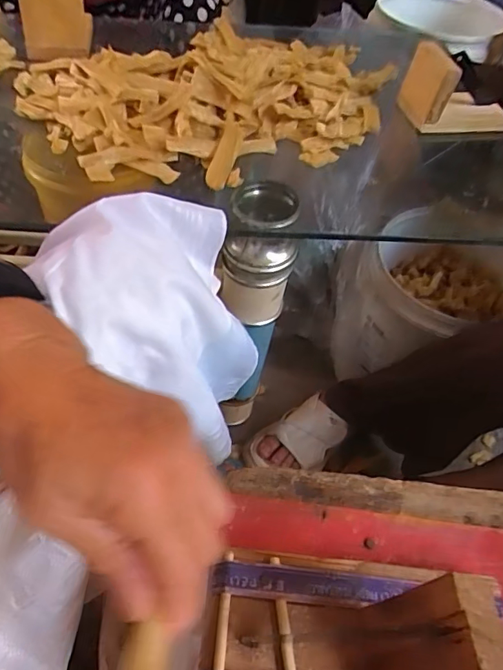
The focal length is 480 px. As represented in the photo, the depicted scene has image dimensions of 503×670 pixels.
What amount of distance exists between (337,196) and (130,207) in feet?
1.77

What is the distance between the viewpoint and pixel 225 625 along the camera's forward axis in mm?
233

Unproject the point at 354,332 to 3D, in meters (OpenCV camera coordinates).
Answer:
(0.173, 0.002, 0.863)

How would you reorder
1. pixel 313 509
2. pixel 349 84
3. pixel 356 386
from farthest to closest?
pixel 356 386
pixel 349 84
pixel 313 509

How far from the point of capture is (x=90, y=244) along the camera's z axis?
14.43 inches

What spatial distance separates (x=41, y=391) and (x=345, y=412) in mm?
622

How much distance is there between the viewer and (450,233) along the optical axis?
85.9cm

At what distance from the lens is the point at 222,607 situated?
237 millimetres

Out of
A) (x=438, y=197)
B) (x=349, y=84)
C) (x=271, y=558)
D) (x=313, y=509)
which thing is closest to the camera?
(x=271, y=558)

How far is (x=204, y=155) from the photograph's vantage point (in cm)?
51.5

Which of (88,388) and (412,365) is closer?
(88,388)

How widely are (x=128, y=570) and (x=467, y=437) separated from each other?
1.809 ft

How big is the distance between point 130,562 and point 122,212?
286mm

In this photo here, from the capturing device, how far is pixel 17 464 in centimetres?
17.3

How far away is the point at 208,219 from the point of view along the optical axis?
42.0 cm

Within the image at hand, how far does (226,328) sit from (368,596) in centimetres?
24.6

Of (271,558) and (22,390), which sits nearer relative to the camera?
(22,390)

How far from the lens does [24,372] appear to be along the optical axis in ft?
0.61

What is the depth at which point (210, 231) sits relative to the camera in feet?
1.38

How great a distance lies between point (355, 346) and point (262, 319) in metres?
0.35

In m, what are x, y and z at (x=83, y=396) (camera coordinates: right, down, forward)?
(-0.070, 0.026, 0.192)

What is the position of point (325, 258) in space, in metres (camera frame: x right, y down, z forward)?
(0.114, -0.117, 0.815)
